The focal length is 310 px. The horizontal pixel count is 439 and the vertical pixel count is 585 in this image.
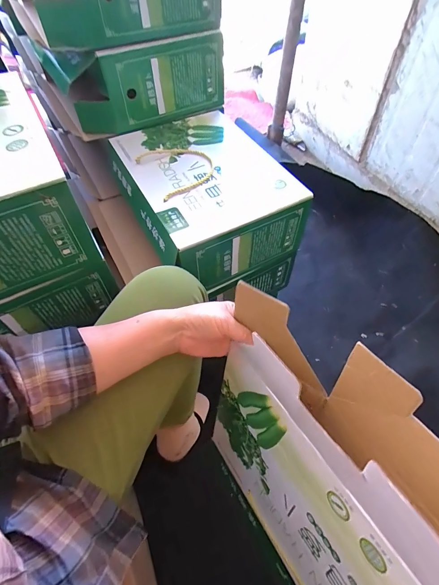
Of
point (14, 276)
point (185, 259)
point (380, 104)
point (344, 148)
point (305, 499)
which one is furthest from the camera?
point (344, 148)

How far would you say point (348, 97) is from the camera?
1.096 metres

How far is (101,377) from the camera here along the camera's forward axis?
36.3 centimetres

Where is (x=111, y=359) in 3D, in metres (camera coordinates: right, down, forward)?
(-0.124, 0.077, 0.361)

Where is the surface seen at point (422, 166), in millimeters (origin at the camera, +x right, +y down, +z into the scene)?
(590, -366, 916)

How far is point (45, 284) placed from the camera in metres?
0.445

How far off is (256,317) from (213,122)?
574mm

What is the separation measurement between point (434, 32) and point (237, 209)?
73.5cm

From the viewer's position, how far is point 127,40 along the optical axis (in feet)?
1.986

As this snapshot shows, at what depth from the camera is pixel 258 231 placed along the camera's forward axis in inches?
21.42

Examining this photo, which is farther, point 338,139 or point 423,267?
point 338,139

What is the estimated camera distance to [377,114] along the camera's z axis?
1000 millimetres

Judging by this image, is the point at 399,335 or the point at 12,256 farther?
the point at 399,335

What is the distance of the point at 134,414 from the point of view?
38.4 centimetres

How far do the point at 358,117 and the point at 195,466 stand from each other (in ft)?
3.855

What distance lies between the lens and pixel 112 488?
1.241ft

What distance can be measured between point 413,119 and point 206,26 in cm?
62.6

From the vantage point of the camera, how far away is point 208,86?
71.1 cm

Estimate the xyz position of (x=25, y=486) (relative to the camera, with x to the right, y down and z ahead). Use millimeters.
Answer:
(-204, 204, 331)

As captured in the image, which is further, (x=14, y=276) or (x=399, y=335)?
(x=399, y=335)

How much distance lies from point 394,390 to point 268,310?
135mm

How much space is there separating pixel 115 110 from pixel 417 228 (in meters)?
0.935

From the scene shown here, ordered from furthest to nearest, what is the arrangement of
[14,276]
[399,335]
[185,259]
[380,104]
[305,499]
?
[380,104], [399,335], [185,259], [14,276], [305,499]
